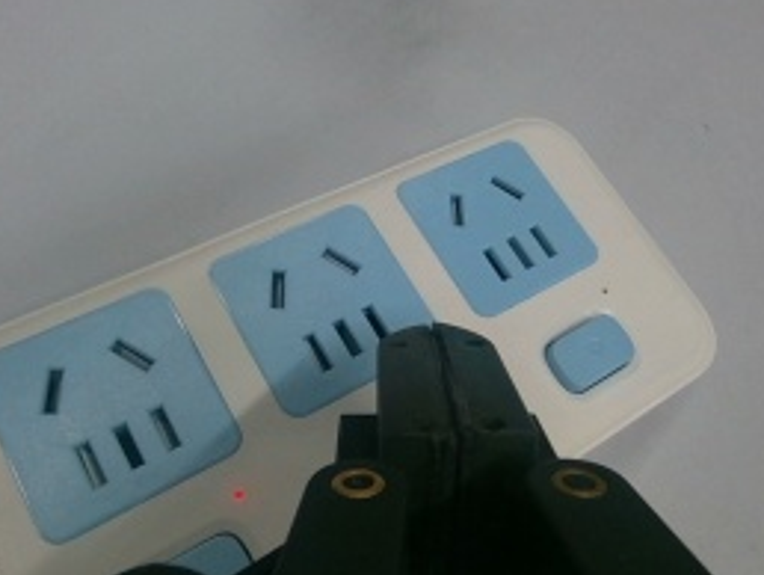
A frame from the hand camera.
If you cut the photo vertically between the power strip @ (x=105, y=434) and the small blue button @ (x=590, y=351), would the small blue button @ (x=590, y=351) be on the right-hand piece?
=> yes
To line the power strip @ (x=105, y=434) up horizontally with the small blue button @ (x=590, y=351) in the image, which way should it slide, left or right?
=> right
